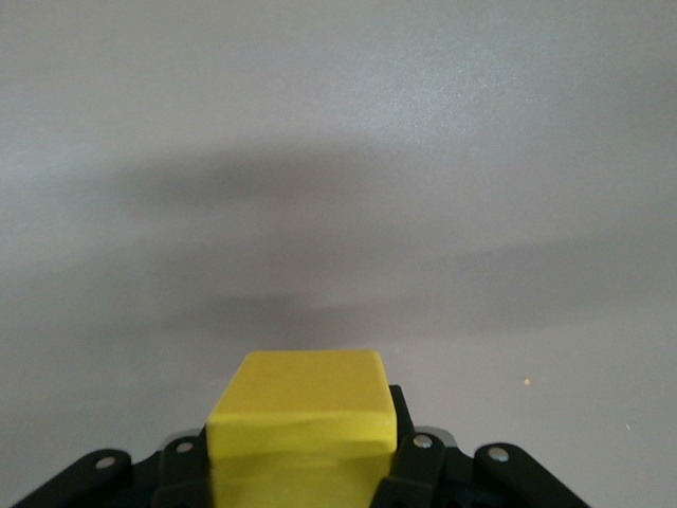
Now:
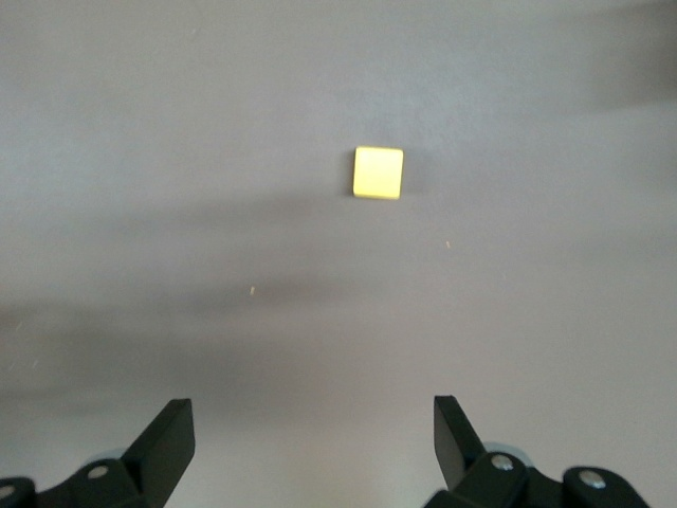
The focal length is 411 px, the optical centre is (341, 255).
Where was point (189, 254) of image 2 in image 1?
[56, 422]
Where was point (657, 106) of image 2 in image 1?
out of view
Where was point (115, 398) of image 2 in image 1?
out of view
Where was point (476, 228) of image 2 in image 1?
[571, 352]
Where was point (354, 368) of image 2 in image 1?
out of view
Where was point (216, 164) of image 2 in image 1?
[78, 268]
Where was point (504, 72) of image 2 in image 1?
[634, 59]
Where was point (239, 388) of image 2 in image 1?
out of view
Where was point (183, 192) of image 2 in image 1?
[25, 320]
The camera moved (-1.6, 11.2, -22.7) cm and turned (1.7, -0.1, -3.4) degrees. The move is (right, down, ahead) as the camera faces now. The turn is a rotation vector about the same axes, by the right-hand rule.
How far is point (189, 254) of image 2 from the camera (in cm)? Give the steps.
Match in image 1: (56, 422)
Lens distortion: small
Without the rotation = (56, 422) rotated by (-1.7, 0.1, 3.4) degrees = (44, 419)
Parallax in y = 419 − 254 = 165 px
Pixels from centre = 419 − 255 = 164 px
Depth = (focal length × move down − pixels from centre × move ahead) ÷ parallax = (411 × 11.2 − 164 × (-22.7)) ÷ 165 = (4603.2 − (-3722.8)) ÷ 165 = 8326 ÷ 165 = 50.5 cm
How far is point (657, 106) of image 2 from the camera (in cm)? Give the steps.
Match in image 1: out of view, so can't triangulate
Depth by eye ≈ 45.2 cm
